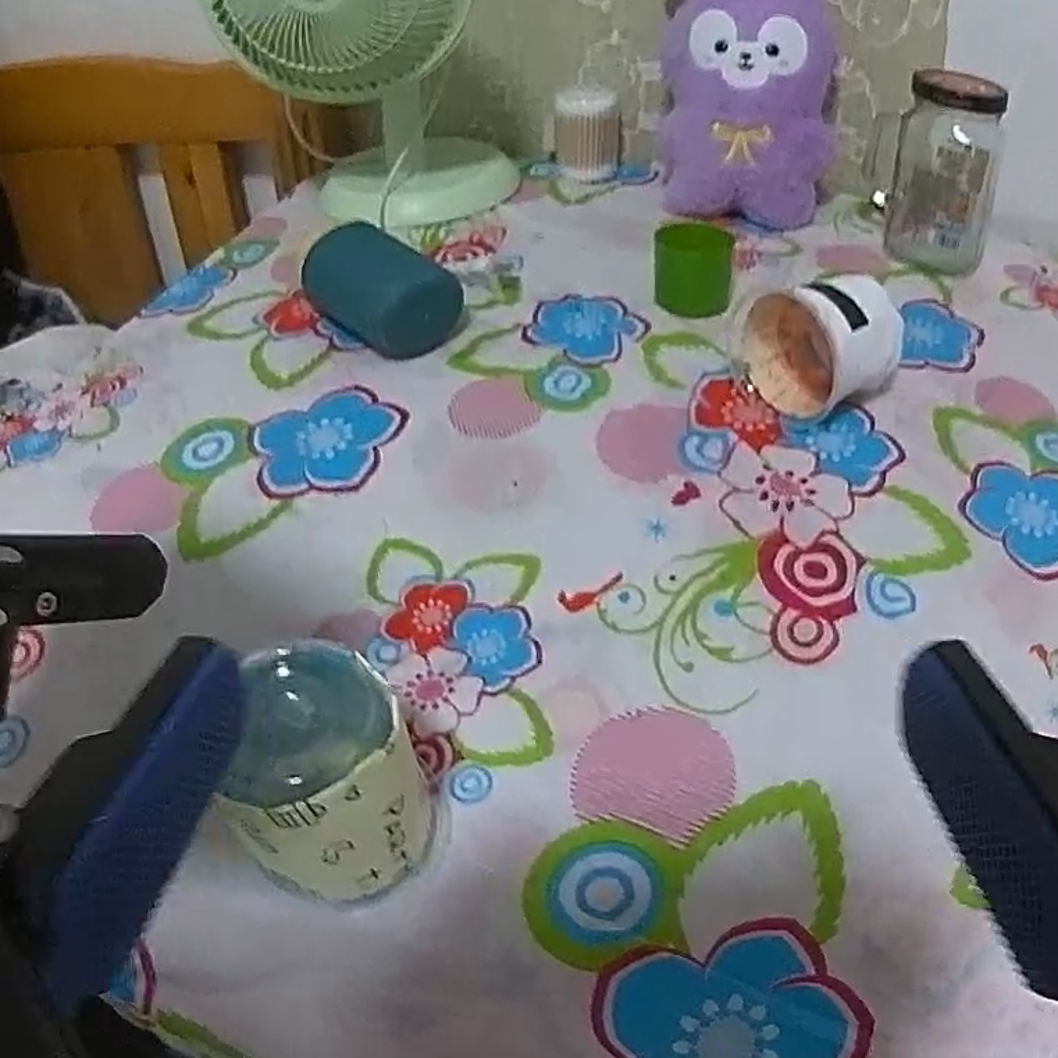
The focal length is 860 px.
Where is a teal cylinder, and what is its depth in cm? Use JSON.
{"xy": [384, 291], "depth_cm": 48.7}
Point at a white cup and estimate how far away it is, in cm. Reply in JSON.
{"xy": [822, 346], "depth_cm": 41.6}
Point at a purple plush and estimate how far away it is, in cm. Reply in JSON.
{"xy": [745, 89], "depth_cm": 60.6}
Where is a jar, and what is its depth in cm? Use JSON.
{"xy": [947, 173], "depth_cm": 54.9}
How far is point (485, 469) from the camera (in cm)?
42.7
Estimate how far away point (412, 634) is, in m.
0.341
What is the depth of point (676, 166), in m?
0.658
